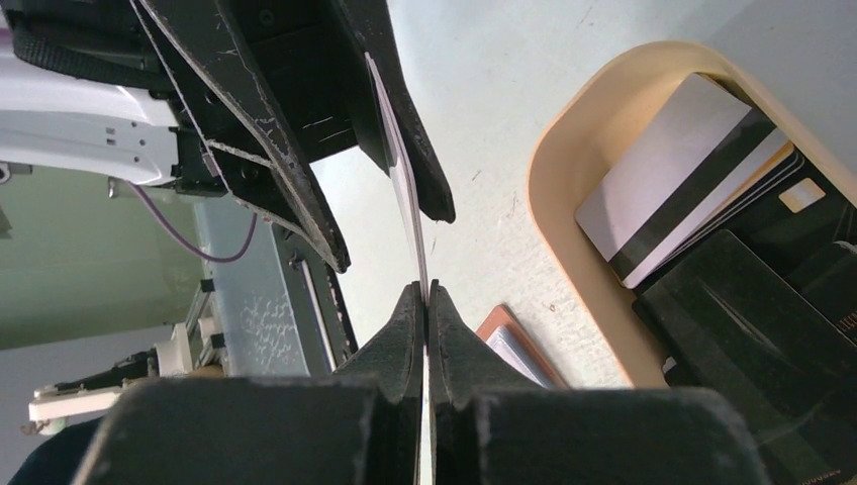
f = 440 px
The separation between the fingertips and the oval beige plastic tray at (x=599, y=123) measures 5.3 in.
